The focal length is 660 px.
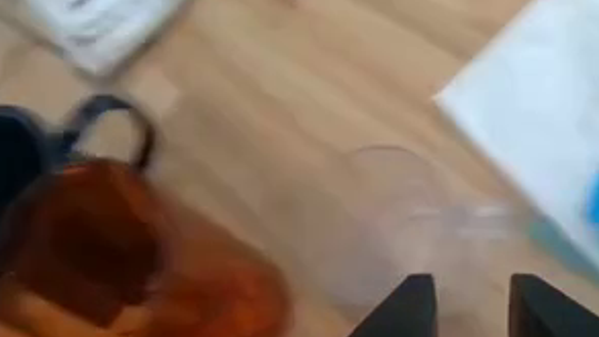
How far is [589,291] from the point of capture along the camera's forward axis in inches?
12.19

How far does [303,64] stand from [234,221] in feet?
0.366

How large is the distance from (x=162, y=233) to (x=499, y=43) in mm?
228

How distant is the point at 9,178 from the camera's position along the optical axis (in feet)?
1.244

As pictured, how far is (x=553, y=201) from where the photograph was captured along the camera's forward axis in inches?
12.74

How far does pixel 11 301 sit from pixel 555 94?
27.5 centimetres

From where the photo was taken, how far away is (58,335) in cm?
28.4

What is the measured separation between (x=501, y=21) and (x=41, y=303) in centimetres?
28.2

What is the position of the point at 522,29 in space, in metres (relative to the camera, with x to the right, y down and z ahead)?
(0.129, -0.081, 0.370)

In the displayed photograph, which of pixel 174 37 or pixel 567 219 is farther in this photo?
pixel 174 37

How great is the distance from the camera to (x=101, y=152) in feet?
1.435

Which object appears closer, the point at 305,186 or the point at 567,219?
the point at 567,219

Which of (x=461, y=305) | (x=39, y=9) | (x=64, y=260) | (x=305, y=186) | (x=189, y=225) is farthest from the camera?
(x=39, y=9)

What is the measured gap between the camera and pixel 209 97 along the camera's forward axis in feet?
1.542

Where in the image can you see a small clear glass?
[391,213]

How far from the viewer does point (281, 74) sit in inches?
17.63

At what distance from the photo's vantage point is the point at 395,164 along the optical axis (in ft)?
1.264

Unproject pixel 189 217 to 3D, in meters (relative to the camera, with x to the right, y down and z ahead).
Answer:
(-0.042, 0.020, 0.276)
